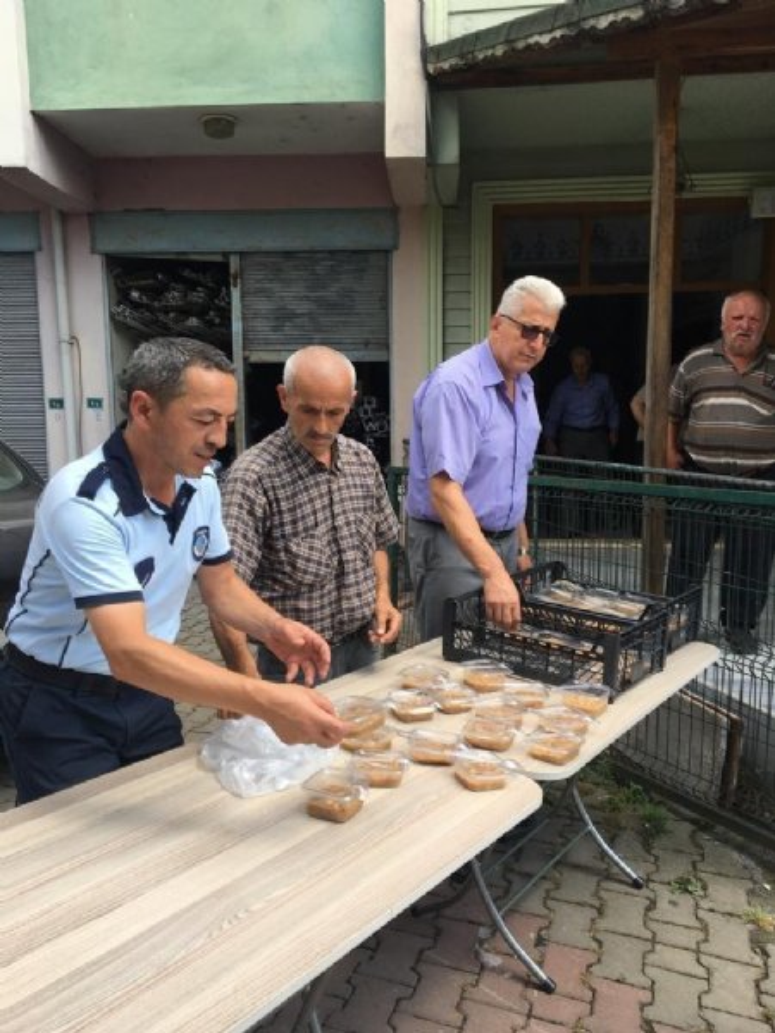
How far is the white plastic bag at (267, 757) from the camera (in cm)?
198.7
